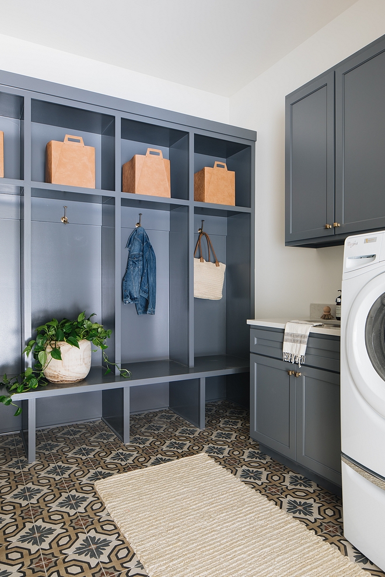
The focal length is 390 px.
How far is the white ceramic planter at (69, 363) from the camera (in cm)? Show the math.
Endpoints: (47, 361), (91, 361)
Actual size: about 29.8 cm
Size in the image = 91 - 47 = 44 px
Distance from the camera = focal length * actual size / size in the image = 390 * 29.8 / 44 = 264.1 cm
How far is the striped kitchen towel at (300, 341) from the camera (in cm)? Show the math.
Endpoints: (306, 321), (286, 361)
Actual size: about 25.6 cm
Size in the image = sqrt((306 - 286)^2 + (361 - 321)^2) = 45 px
Distance from the camera = focal length * actual size / size in the image = 390 * 25.6 / 45 = 221.9 cm
